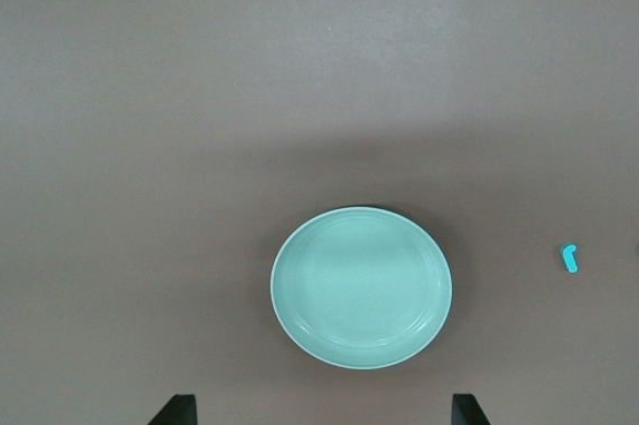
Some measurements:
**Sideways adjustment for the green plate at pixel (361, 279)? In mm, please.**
right: 19

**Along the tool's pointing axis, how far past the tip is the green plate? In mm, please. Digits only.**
327

